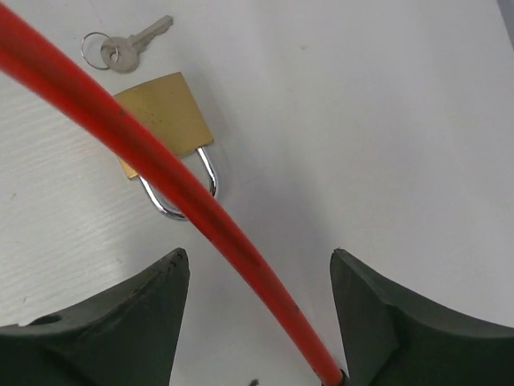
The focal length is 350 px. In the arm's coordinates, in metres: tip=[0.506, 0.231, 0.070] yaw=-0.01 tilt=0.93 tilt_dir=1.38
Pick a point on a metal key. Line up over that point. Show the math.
Metal key: at (129, 48)
Where the gripper would land: (240, 248)
Gap right in the image ≈ -0.061 m
Gap up in the image ≈ 0.105 m
Image right, in the arm's axes = (cos(yaw), sin(yaw)) = (cos(-0.01), sin(-0.01)) = (1.000, -0.010)
Image up, in the arm's axes = (-sin(yaw), cos(yaw)) = (0.010, 1.000)
Move = gap right · image right + gap up · image up = -0.061 · (1.000, -0.010) + 0.105 · (0.010, 1.000) = (-0.060, 0.106) m
Target = tip + move = (0.506, 0.231) + (-0.060, 0.106) = (0.446, 0.337) m
Length of the move = √((-0.060)² + 0.106²) = 0.122 m
Lined up already (within 0.02 m)? 0.122 ≥ 0.02, so no
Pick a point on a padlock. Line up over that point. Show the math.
Padlock: at (160, 102)
Where the gripper would land: (240, 248)
Gap right in the image ≈ -0.044 m
Gap up in the image ≈ 0.073 m
Image right, in the arm's axes = (cos(yaw), sin(yaw)) = (cos(-0.01), sin(-0.01)) = (1.000, -0.010)
Image up, in the arm's axes = (-sin(yaw), cos(yaw)) = (0.010, 1.000)
Move = gap right · image right + gap up · image up = -0.044 · (1.000, -0.010) + 0.073 · (0.010, 1.000) = (-0.043, 0.073) m
Target = tip + move = (0.506, 0.231) + (-0.043, 0.073) = (0.463, 0.304) m
Length of the move = √((-0.043)² + 0.073²) = 0.085 m
Lined up already (within 0.02 m)? 0.085 ≥ 0.02, so no
